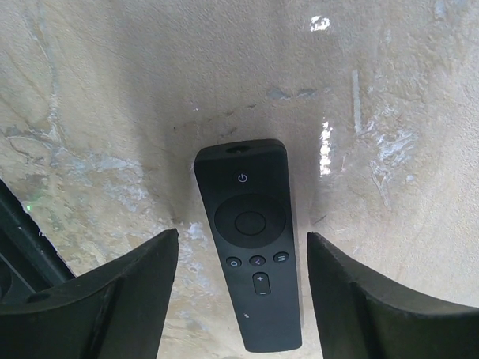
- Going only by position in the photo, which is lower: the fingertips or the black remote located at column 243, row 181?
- The fingertips
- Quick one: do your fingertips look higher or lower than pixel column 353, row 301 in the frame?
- Higher
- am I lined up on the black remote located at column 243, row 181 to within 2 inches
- Yes
